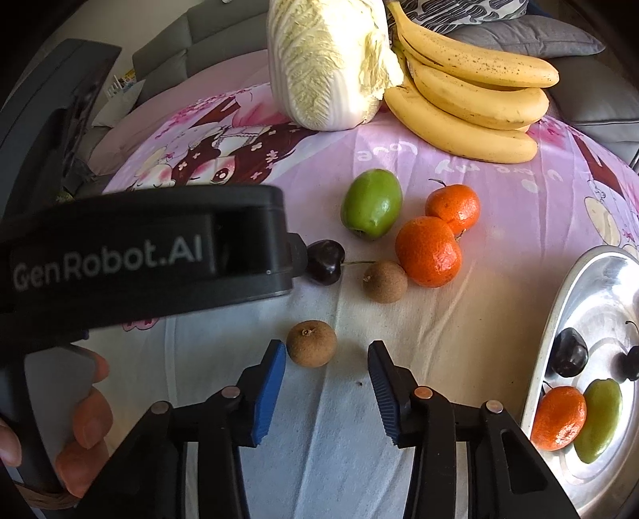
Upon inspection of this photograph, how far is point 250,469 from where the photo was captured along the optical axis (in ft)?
0.354

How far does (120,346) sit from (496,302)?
30.0 cm

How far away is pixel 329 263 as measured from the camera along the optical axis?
0.458 feet

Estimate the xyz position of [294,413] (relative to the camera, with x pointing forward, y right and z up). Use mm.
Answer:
(120, -16, -72)

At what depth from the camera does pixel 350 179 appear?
178mm

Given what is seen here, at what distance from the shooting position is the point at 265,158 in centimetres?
21.8

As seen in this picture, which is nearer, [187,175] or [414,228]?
[414,228]

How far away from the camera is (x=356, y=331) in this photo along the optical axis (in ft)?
0.439

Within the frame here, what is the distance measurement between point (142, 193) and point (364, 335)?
0.123m

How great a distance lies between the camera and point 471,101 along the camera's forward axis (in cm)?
13.1

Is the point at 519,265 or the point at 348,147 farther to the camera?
the point at 348,147

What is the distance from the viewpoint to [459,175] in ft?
0.539

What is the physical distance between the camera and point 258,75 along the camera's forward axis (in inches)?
16.83

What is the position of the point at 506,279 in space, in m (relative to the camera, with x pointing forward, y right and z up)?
(0.123, 0.114, 0.002)

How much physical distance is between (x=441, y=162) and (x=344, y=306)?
0.487 ft

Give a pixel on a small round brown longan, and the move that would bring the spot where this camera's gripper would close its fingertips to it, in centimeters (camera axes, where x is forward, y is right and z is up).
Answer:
[312, 343], offset (-1.2, -0.7, 0.6)

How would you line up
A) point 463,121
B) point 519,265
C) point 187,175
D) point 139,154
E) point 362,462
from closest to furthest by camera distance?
point 362,462
point 519,265
point 463,121
point 187,175
point 139,154

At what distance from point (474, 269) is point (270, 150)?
0.215m
